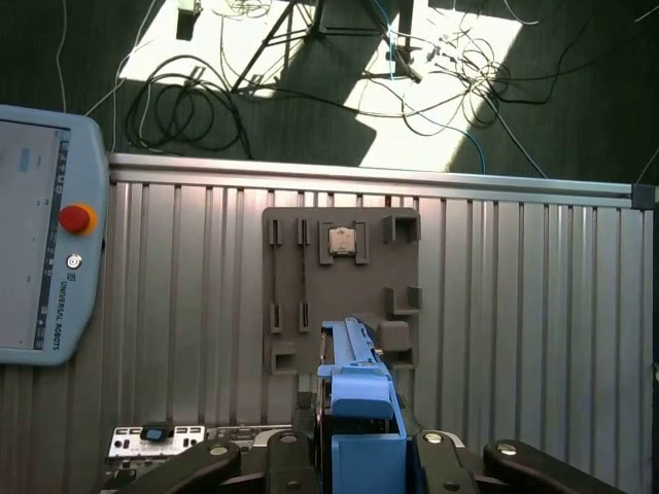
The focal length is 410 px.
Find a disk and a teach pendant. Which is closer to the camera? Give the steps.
Disk: at (355, 387), depth ≈ 11.8 cm
Teach pendant: at (41, 237), depth ≈ 47.2 cm
Compare the depths: 11.8 < 47.2
Answer: disk
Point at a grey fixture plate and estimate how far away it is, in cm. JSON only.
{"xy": [341, 287], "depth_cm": 54.1}
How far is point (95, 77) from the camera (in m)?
1.316
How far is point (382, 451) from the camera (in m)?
0.110
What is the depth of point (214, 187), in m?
0.532
